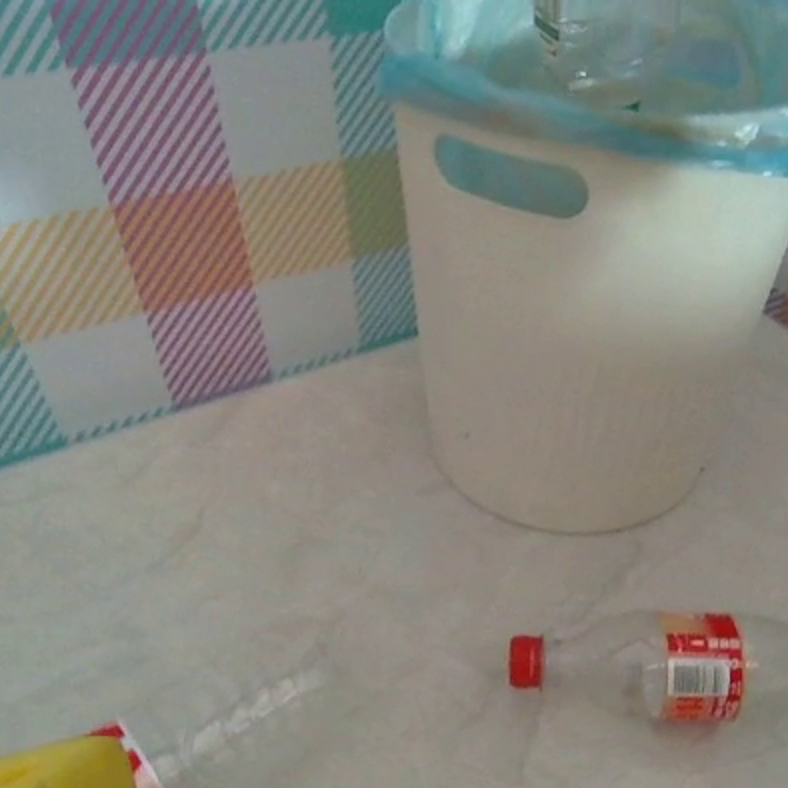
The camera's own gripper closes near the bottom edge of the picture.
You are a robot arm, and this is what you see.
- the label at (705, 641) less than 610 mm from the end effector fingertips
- yes
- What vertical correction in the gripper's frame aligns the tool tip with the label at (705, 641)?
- 195 mm down
